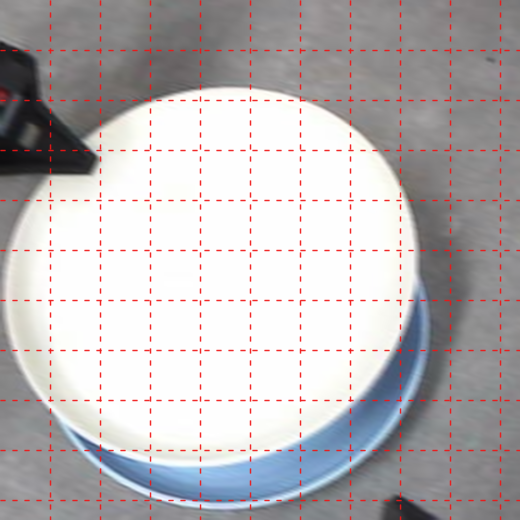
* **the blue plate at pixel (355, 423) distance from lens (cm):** 39.4
